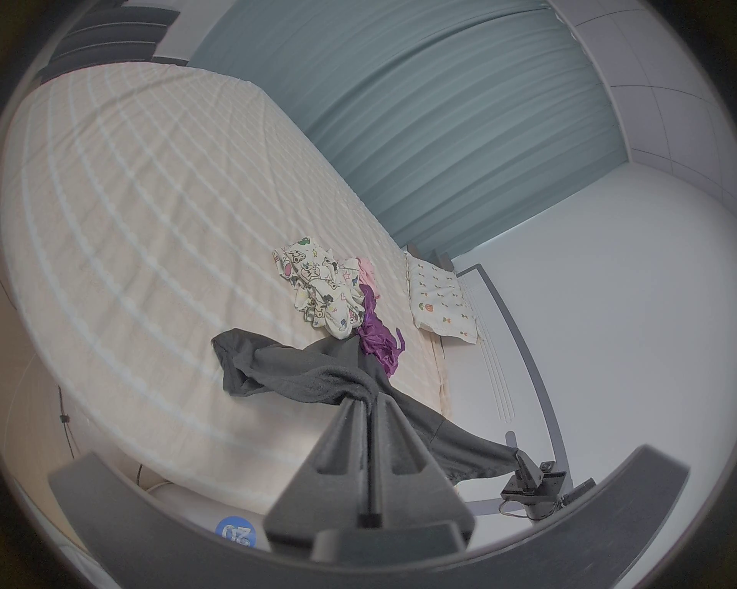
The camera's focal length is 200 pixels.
(1) For this image, determine the depth of pixel (369, 239). No need to be exact.
Solution: 103 cm
(2) I need the depth offset of pixel (398, 168) relative to pixel (462, 362), please. No need to be exact.
Solution: 41 cm
(3) pixel (386, 244) further than 200 cm from cam
True or false?
Solution: false
(4) Not the pixel distance, the real one: how far is pixel (462, 362) from pixel (386, 244)? No need to be exact.
Solution: 82 cm
